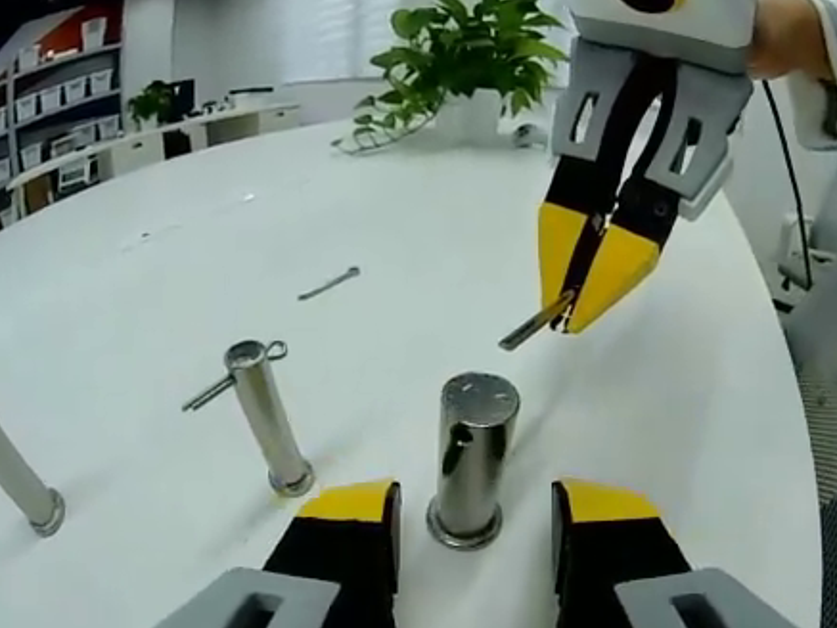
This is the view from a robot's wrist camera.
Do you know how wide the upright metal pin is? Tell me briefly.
It's about 1.6 cm across.
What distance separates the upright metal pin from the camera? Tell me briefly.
Depth: 9.6 cm.
